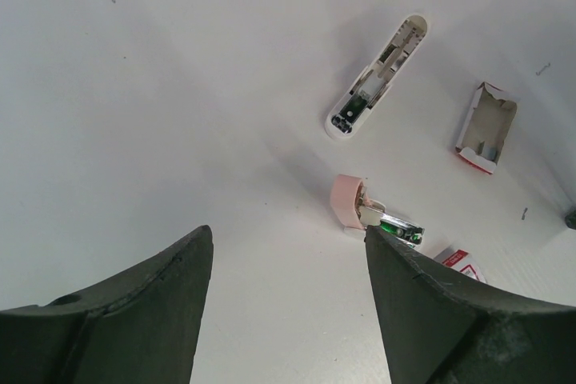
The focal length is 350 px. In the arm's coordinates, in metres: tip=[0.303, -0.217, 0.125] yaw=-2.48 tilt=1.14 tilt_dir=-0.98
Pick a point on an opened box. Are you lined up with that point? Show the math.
Opened box: pixel (486, 128)
Where the gripper would land if it went straight down: (269, 255)
Gap right in the picture ≈ 0.194 m
Gap up in the picture ≈ 0.114 m
Picture right, in the arm's axes = (cos(yaw), sin(yaw)) = (cos(-2.48), sin(-2.48)) = (-0.789, -0.614)
Picture up, in the arm's axes = (-sin(yaw), cos(yaw)) = (0.614, -0.789)
Move = gap right * picture right + gap up * picture up = 0.194 * (-0.789, -0.614) + 0.114 * (0.614, -0.789) = (-0.083, -0.209) m
Goal = tip + move = (0.303, -0.217) + (-0.083, -0.209) = (0.220, -0.426) m
Length of the move = sqrt((-0.083)^2 + (-0.209)^2) = 0.225 m
Lined up (within 0.02 m)? 0.225 >= 0.02, so no
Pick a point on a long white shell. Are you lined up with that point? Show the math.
Long white shell: pixel (376, 76)
Where the gripper would land if it went straight down: (269, 255)
Gap right in the picture ≈ 0.083 m
Gap up in the picture ≈ 0.143 m
Picture right, in the arm's axes = (cos(yaw), sin(yaw)) = (cos(-2.48), sin(-2.48)) = (-0.789, -0.614)
Picture up, in the arm's axes = (-sin(yaw), cos(yaw)) = (0.614, -0.789)
Move = gap right * picture right + gap up * picture up = 0.083 * (-0.789, -0.614) + 0.143 * (0.614, -0.789) = (0.022, -0.164) m
Goal = tip + move = (0.303, -0.217) + (0.022, -0.164) = (0.325, -0.381) m
Length of the move = sqrt(0.022^2 + (-0.164)^2) = 0.165 m
Lined up (within 0.02 m)? 0.165 >= 0.02, so no
